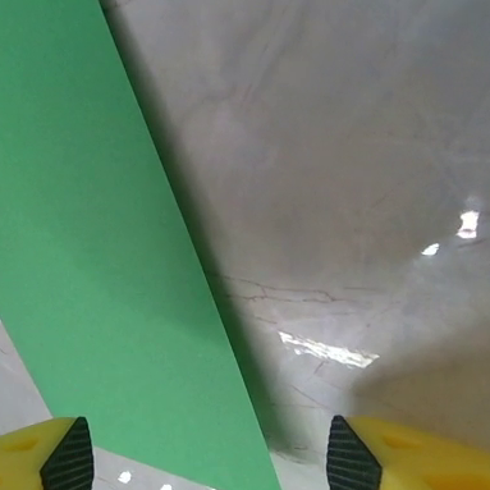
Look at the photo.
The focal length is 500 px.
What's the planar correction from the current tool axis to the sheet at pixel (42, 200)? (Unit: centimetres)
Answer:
3.9 centimetres left / 3.1 centimetres up.
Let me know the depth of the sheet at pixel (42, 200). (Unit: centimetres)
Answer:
11.8 centimetres.
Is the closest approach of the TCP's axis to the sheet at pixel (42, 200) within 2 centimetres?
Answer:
No
